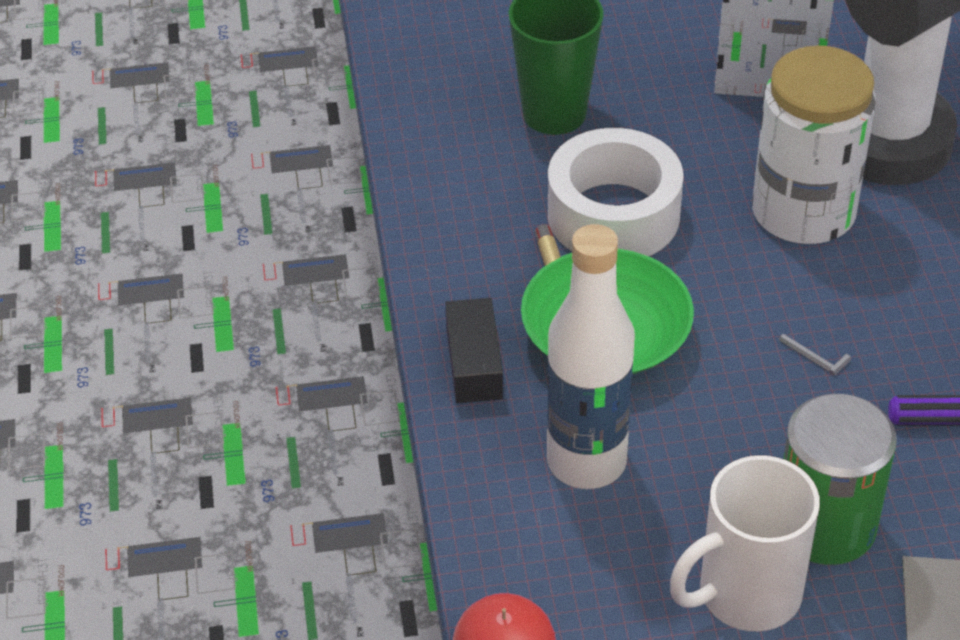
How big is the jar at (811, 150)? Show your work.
True span ≈ 16.2 cm
Edge pixels: (796, 242), (828, 47)
Apparent span = sqrt((828 - 796)^2 + (242 - 47)^2) = 198 px
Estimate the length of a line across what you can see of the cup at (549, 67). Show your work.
True span ≈ 6.6 cm
Edge pixels: (516, 67), (594, 67)
Apparent span = 594 - 516 = 78 px
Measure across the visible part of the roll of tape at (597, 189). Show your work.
True span ≈ 10.8 cm
Edge pixels: (548, 186), (681, 195)
Apparent span = sqrt((681 - 548)^2 + (195 - 186)^2) = 133 px
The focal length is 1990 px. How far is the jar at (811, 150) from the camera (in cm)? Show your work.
Depth = focal length * true span / apparent span = 1990 * 16.2 / 198 = 162.8 cm
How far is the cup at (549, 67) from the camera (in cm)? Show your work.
Depth = focal length * true span / apparent span = 1990 * 6.6 / 78 = 168.4 cm
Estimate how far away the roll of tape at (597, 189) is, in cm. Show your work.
Depth = focal length * true span / apparent span = 1990 * 10.8 / 133 = 161.6 cm
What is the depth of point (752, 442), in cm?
150.3
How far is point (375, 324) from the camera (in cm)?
247.7
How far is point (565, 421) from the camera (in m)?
1.43
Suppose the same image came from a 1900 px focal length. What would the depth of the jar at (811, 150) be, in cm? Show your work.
Depth = focal length * true span / apparent span = 1900 * 16.2 / 198 = 155.5 cm
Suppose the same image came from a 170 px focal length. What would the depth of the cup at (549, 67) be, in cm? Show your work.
Depth = focal length * true span / apparent span = 170 * 6.6 / 78 = 14.4 cm
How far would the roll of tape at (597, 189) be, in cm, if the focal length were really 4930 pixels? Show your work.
Depth = focal length * true span / apparent span = 4930 * 10.8 / 133 = 400.3 cm
